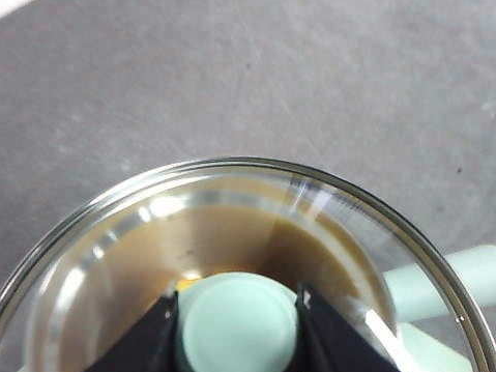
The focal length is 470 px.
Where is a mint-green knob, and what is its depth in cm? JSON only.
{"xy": [236, 336], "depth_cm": 10.4}
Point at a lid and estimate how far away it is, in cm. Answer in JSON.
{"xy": [278, 222], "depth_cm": 18.6}
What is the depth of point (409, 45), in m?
0.560
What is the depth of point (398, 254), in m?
0.179
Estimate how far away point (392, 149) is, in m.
0.457
